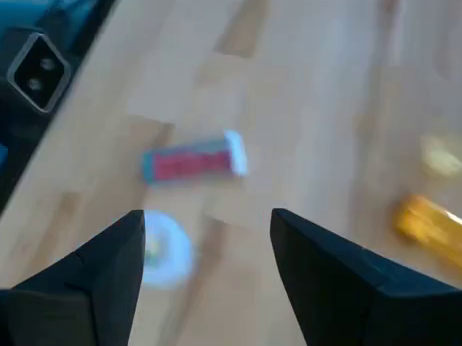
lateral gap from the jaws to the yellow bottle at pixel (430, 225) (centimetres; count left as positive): -13
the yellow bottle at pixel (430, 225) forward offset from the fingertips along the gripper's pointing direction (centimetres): 6
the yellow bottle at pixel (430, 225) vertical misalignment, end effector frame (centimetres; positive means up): -4
